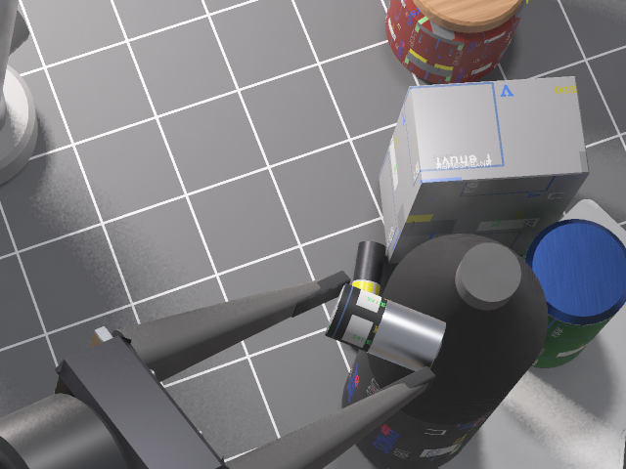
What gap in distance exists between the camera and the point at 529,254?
43.48 inches

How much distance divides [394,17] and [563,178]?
8.16 inches

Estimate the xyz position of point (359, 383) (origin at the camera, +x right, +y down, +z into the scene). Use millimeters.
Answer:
(27, 88, 1091)

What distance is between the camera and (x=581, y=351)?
3.919 feet

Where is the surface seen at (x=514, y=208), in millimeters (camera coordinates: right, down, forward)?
(123, -16, 1129)

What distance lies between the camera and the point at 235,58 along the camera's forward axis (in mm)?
1259

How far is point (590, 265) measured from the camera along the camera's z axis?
110.3 centimetres

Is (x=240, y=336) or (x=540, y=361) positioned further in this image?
(x=540, y=361)

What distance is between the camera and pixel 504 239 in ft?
3.91

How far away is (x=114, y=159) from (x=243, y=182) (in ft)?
0.28

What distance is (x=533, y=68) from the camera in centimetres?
127.4

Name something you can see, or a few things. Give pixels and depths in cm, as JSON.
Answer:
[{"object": "bottle", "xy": [469, 354], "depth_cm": 93.7}, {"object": "can", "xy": [576, 284], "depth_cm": 109.9}]

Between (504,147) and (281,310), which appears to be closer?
(281,310)

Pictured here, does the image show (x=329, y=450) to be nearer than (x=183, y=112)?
Yes

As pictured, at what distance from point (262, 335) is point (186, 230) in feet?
0.29

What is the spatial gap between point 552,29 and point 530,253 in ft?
0.78

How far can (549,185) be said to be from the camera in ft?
3.58

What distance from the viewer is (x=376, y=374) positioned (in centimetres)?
102.9
